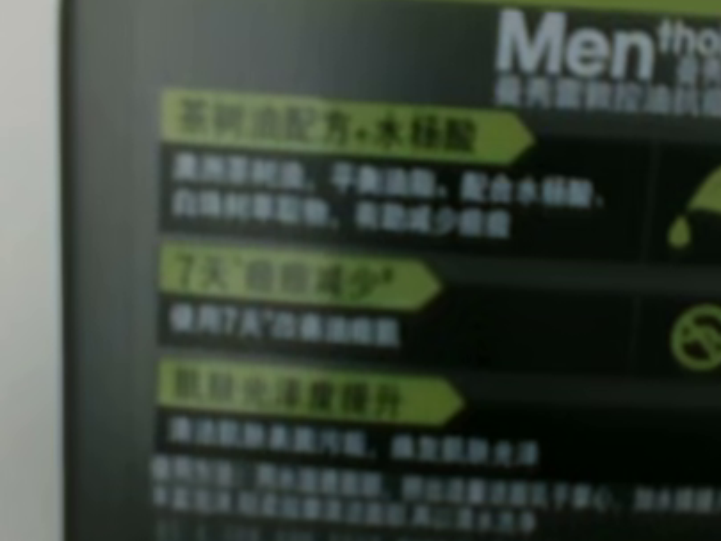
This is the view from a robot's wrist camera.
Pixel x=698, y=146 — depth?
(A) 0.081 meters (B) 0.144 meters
A
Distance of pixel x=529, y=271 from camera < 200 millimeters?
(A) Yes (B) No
A
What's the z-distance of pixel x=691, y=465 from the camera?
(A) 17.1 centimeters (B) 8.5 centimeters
B
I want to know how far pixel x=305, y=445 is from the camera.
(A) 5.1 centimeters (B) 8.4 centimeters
B
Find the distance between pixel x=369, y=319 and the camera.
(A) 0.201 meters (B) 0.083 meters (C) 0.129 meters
B
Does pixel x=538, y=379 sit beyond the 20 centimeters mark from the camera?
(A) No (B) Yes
A
